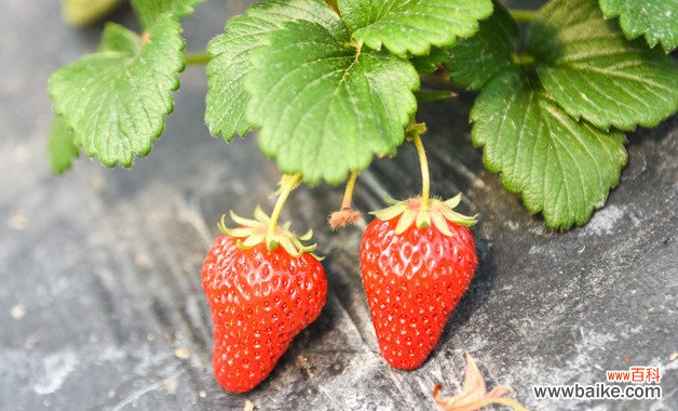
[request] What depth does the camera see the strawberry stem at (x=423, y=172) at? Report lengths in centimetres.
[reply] About 31.2 centimetres.
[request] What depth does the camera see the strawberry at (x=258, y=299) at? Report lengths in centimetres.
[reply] About 31.6 centimetres.
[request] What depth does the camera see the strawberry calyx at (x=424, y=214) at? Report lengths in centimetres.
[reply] About 31.1 centimetres.
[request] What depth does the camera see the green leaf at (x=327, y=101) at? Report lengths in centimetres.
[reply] About 30.1 centimetres.
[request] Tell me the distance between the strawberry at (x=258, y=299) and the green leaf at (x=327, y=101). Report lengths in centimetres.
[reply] Straight line: 5.8 centimetres.
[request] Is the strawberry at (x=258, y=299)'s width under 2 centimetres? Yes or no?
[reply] No
